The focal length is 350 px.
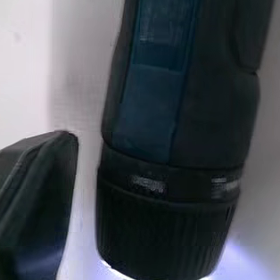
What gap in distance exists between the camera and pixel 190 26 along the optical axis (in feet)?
0.242

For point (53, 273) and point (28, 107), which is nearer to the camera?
point (53, 273)

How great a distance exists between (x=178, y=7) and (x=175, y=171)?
0.121 ft

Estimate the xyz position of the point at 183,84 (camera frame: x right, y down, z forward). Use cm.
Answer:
(1.0, -1.2, 7.7)

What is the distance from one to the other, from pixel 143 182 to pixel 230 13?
0.043 meters

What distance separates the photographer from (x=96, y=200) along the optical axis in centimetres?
9.7

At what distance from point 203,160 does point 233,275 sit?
51 millimetres

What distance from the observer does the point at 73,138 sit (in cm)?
10.0

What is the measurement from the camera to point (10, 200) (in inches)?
2.57

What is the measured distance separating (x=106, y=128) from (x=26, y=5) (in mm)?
54

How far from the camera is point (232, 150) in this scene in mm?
84

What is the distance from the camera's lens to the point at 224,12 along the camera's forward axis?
74mm

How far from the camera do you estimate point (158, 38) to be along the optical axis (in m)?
0.077

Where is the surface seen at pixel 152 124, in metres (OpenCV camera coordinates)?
(0.003, -0.004, 0.081)

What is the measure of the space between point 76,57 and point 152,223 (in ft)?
0.187

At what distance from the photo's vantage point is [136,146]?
3.27 inches

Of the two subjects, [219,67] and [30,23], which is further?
[30,23]

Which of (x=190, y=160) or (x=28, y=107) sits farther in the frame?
(x=28, y=107)

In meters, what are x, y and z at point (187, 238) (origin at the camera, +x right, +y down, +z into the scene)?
(0.012, 0.024, 0.088)

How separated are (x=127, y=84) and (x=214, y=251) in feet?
0.163

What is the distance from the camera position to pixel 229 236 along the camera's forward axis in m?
0.109
